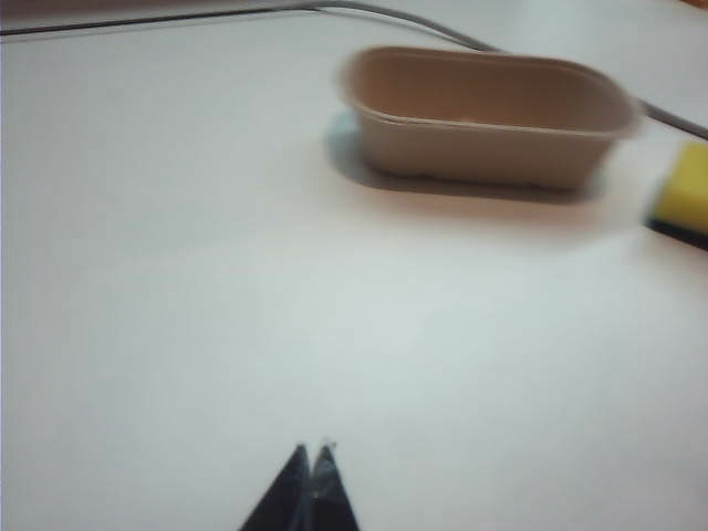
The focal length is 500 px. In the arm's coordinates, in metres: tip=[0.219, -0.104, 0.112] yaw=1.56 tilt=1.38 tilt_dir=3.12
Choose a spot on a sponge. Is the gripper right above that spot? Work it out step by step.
Sponge: pixel (686, 190)
Going straight down, the gripper lands: below the image
Offset right in the image: about 0.193 m
Offset up in the image: about 0.200 m
Image right, in the arm's axes = (cos(yaw), sin(yaw)) = (cos(1.56), sin(1.56)) = (0.011, 1.000)
Image up, in the arm's axes = (-sin(yaw), cos(yaw)) = (-1.000, 0.011)
Move = offset right * image right + offset up * image up = 0.193 * (0.011, 1.000) + 0.200 * (-1.000, 0.011) = (-0.198, 0.195) m
New position = tip + move = (0.219, -0.104) + (-0.198, 0.195) = (0.021, 0.091) m
Distance to move = sqrt((-0.198)^2 + 0.195^2) = 0.278 m
Lined up (within 0.02 m)? 0.278 >= 0.02, so no
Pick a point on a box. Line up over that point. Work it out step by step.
Box: pixel (488, 115)
Going straight down, the gripper lands: below the image
Offset right in the image: about 0.101 m
Offset up in the image: about 0.307 m
Image right, in the arm's axes = (cos(yaw), sin(yaw)) = (cos(1.56), sin(1.56)) = (0.011, 1.000)
Image up, in the arm's axes = (-sin(yaw), cos(yaw)) = (-1.000, 0.011)
Move = offset right * image right + offset up * image up = 0.101 * (0.011, 1.000) + 0.307 * (-1.000, 0.011) = (-0.306, 0.104) m
New position = tip + move = (0.219, -0.104) + (-0.306, 0.104) = (-0.087, 0.000) m
Distance to move = sqrt((-0.306)^2 + 0.104^2) = 0.323 m
Lined up before the move (within 0.02 m)? 0.323 >= 0.02, so no
